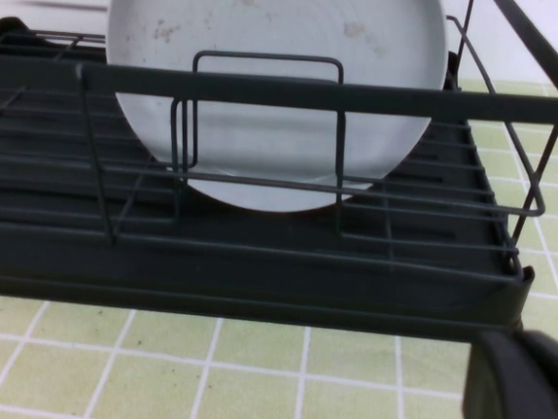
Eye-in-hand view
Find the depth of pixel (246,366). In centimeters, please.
33.7 cm

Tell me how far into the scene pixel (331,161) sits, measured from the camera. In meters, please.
0.408 m

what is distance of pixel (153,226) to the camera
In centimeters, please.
38.7 cm

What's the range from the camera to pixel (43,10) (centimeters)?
64.0 cm

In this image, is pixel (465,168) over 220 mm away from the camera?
Yep

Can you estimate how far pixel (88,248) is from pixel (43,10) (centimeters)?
39.0 cm

